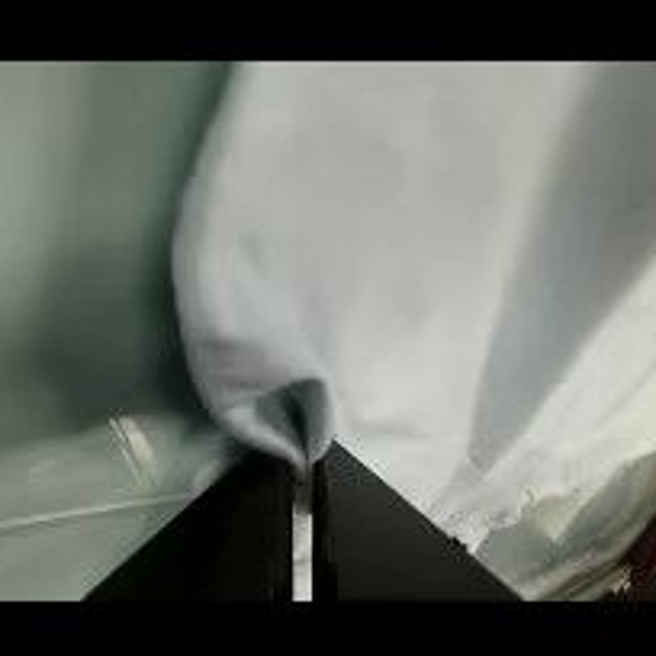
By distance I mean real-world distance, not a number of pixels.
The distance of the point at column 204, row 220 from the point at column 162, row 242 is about 0.008 metres.
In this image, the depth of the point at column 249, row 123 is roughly 0.127 metres.
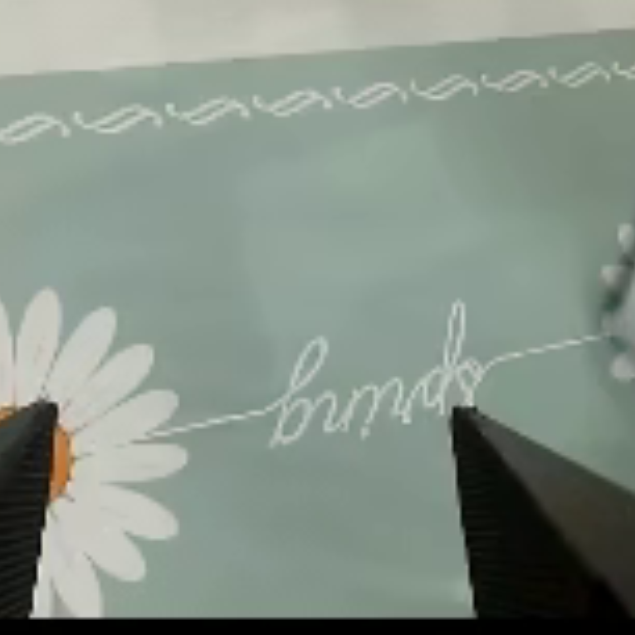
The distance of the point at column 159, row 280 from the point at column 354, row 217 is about 0.084 metres.
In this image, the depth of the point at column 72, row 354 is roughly 0.347 metres.
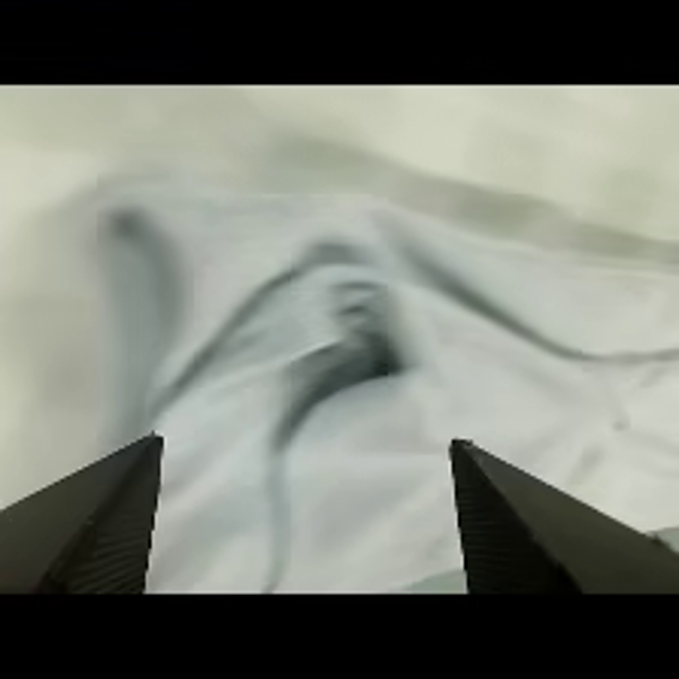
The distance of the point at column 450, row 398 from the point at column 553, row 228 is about 0.085 metres.
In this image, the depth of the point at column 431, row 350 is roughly 0.302 metres.
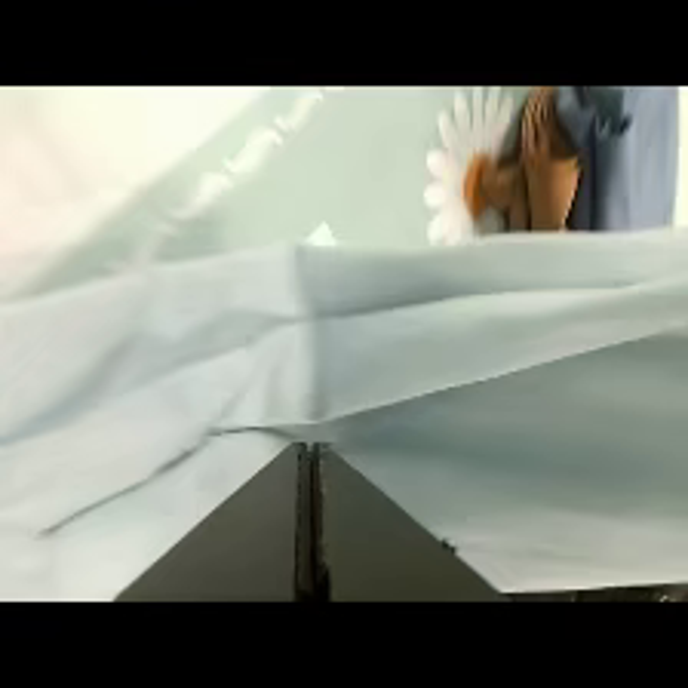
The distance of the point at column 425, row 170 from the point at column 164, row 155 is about 0.183 metres.
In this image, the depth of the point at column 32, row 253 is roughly 0.265 metres.
